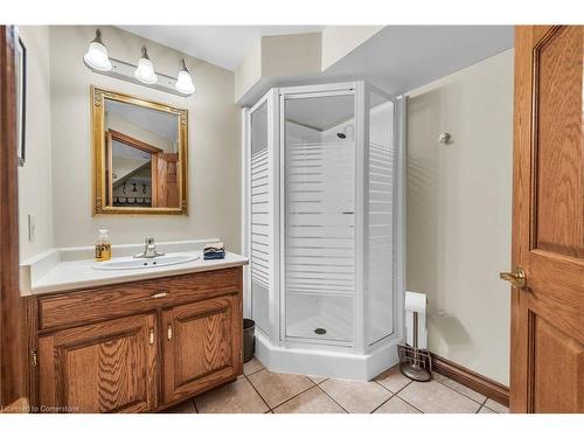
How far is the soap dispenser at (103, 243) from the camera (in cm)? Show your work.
Opposite edges: (103, 228), (103, 261)
Actual span ≈ 19.8 cm
Apparent span = 261 - 228 = 33 px
Focal length ≈ 240 px
Distance = focal length × actual span / apparent span = 240 × 19.8 / 33 = 144.0 cm
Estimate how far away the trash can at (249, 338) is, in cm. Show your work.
Opposite edges: (249, 318), (249, 361)
Actual span ≈ 33.0 cm
Apparent span = 361 - 318 = 43 px
Distance = focal length × actual span / apparent span = 240 × 33.0 / 43 = 184.2 cm
